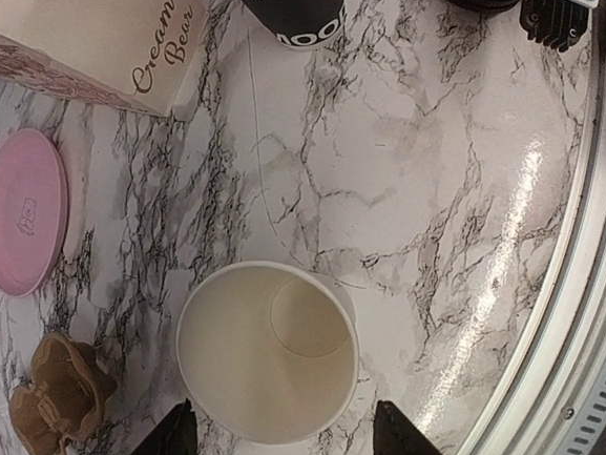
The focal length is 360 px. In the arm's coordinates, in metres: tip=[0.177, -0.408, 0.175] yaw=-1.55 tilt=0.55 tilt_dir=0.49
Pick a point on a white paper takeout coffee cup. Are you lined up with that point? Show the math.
White paper takeout coffee cup: at (268, 343)
Where the gripper would land: (344, 322)
Gap right in the image ≈ -0.051 m
Gap up in the image ≈ -0.013 m
Image right, in the arm's axes = (cos(yaw), sin(yaw)) = (cos(-1.55), sin(-1.55)) = (0.021, -1.000)
Image up, in the arm's axes = (-sin(yaw), cos(yaw)) = (1.000, 0.021)
Move = gap right × image right + gap up × image up = -0.051 × (0.021, -1.000) + (-0.013) × (1.000, 0.021) = (-0.014, 0.051) m
Target = tip + move = (0.177, -0.408) + (-0.014, 0.051) = (0.163, -0.357) m
Distance to move = √((-0.014)² + 0.051²) = 0.053 m
Lined up (within 0.02 m)? 0.053 ≥ 0.02, so no
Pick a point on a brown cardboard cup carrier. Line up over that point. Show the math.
Brown cardboard cup carrier: at (58, 409)
Where the gripper would land: (344, 322)
Gap right in the image ≈ -0.283 m
Gap up in the image ≈ -0.111 m
Image right, in the arm's axes = (cos(yaw), sin(yaw)) = (cos(-1.55), sin(-1.55)) = (0.021, -1.000)
Image up, in the arm's axes = (-sin(yaw), cos(yaw)) = (1.000, 0.021)
Move = gap right × image right + gap up × image up = -0.283 × (0.021, -1.000) + (-0.111) × (1.000, 0.021) = (-0.117, 0.281) m
Target = tip + move = (0.177, -0.408) + (-0.117, 0.281) = (0.060, -0.127) m
Distance to move = √((-0.117)² + 0.281²) = 0.304 m
Lined up before moving (within 0.02 m)? 0.304 ≥ 0.02, so no
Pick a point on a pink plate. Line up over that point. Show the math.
Pink plate: at (23, 209)
Where the gripper would land: (344, 322)
Gap right in the image ≈ -0.373 m
Gap up in the image ≈ 0.107 m
Image right, in the arm's axes = (cos(yaw), sin(yaw)) = (cos(-1.55), sin(-1.55)) = (0.021, -1.000)
Image up, in the arm's axes = (-sin(yaw), cos(yaw)) = (1.000, 0.021)
Move = gap right × image right + gap up × image up = -0.373 × (0.021, -1.000) + 0.107 × (1.000, 0.021) = (0.099, 0.375) m
Target = tip + move = (0.177, -0.408) + (0.099, 0.375) = (0.276, -0.033) m
Distance to move = √(0.099² + 0.375²) = 0.388 m
Lined up before moving (within 0.02 m)? 0.388 ≥ 0.02, so no
